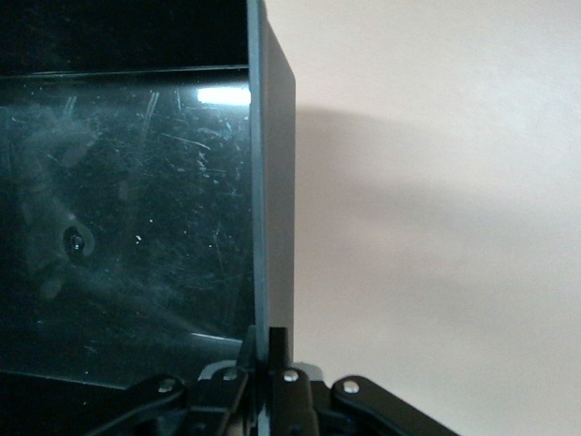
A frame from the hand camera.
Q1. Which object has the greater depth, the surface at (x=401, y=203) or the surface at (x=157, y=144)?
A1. The surface at (x=401, y=203).

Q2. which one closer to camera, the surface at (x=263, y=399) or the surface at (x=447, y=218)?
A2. The surface at (x=263, y=399).

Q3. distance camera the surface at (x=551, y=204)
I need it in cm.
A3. About 31 centimetres.

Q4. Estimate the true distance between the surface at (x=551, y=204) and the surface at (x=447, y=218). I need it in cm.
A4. About 9 centimetres.

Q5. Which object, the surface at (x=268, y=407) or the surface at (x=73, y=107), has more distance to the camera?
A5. The surface at (x=73, y=107).

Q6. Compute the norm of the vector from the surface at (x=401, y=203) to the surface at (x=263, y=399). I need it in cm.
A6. About 23 centimetres.

